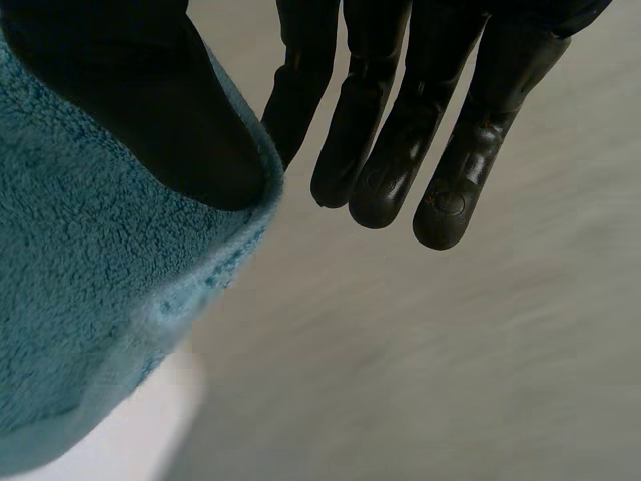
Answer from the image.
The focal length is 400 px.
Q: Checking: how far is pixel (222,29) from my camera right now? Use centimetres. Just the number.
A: 53.8
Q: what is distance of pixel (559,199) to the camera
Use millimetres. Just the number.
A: 531
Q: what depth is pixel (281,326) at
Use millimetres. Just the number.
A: 632
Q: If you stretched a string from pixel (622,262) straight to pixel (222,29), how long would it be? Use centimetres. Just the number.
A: 62.3
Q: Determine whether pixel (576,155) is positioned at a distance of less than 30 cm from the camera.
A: no
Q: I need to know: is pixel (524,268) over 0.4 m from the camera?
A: yes
